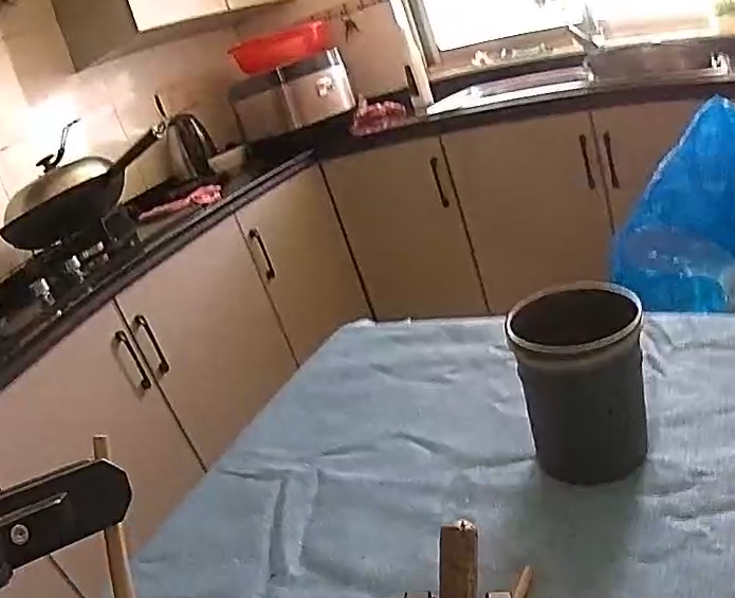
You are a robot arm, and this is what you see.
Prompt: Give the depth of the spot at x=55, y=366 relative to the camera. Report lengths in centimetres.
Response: 103.4 centimetres

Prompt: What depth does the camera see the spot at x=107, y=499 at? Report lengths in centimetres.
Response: 15.3 centimetres

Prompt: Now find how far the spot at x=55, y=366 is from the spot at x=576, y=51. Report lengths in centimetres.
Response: 159.0 centimetres

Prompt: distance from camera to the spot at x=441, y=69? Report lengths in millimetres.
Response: 2076 millimetres

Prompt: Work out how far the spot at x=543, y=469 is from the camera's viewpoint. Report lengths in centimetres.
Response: 39.7 centimetres

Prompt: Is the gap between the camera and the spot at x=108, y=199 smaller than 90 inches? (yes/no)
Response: yes

